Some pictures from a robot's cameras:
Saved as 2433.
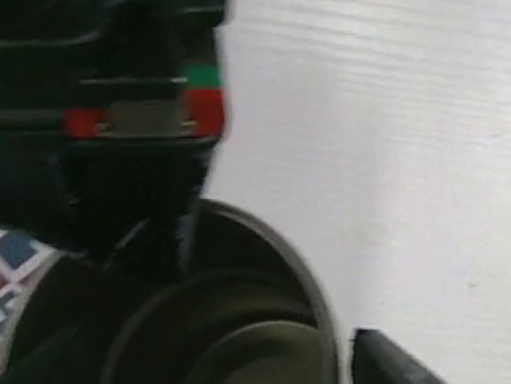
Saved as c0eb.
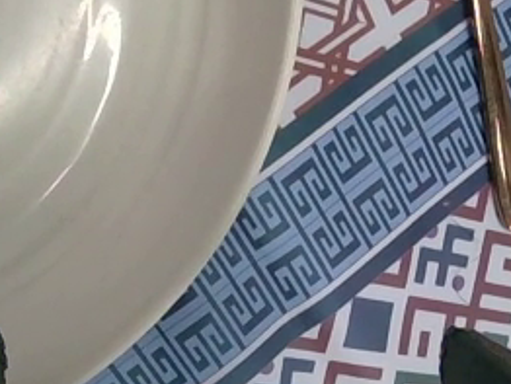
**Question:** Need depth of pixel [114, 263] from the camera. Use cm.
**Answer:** About 16.8 cm.

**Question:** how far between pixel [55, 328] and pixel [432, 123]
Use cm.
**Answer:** About 11.9 cm.

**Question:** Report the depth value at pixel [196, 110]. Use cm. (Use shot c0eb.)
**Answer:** About 17.4 cm.

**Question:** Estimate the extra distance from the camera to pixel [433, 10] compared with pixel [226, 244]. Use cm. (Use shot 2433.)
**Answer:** About 11.8 cm.

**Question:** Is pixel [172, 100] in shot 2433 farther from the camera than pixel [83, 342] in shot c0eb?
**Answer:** No.

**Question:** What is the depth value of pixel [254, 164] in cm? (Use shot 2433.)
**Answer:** About 30.7 cm.

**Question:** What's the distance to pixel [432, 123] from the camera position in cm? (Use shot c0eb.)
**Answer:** About 22.0 cm.

